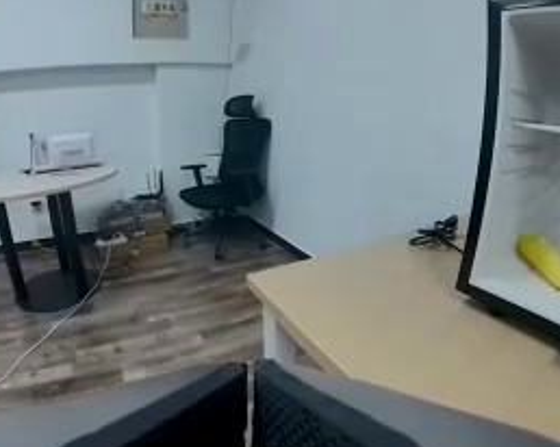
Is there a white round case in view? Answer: no
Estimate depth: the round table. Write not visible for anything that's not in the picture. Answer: 7.5 feet
